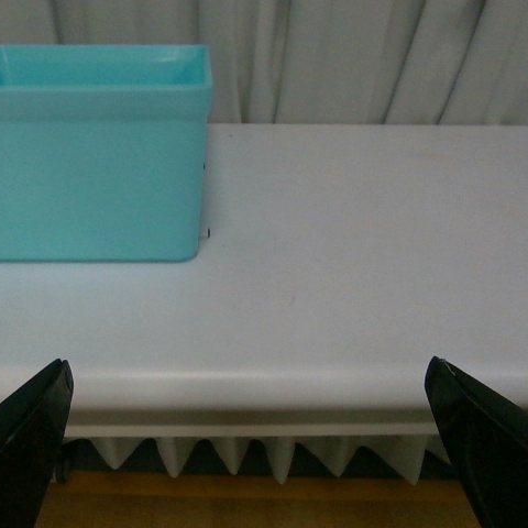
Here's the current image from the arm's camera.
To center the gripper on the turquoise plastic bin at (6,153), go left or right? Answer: left
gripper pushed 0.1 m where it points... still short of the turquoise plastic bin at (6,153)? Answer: Yes
